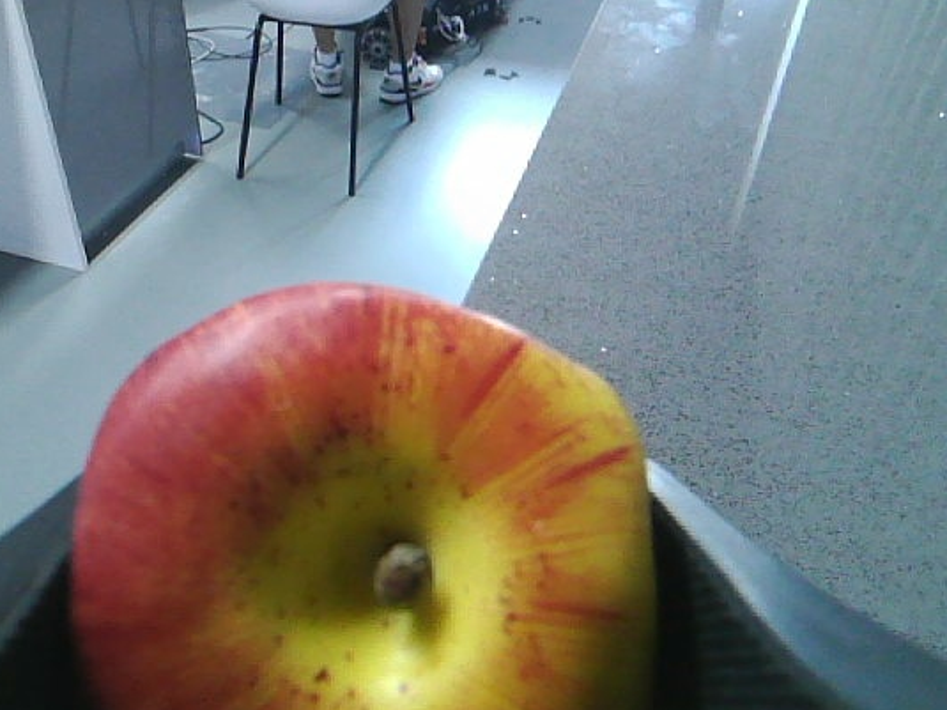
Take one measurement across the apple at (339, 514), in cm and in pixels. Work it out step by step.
Real size ≈ 5.9 cm
Opposite edges: (76, 514), (648, 514)
Apparent size = 648 − 76 = 572 px
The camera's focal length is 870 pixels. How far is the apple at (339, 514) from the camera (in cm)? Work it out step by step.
Depth = focal length × real size ÷ apparent size = 870 × 5.9 ÷ 572 = 9.0 cm
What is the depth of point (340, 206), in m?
2.533
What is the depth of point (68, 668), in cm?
8.5
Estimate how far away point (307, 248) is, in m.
2.368
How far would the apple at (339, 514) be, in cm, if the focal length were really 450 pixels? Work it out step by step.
Depth = focal length × real size ÷ apparent size = 450 × 5.9 ÷ 572 = 4.6 cm
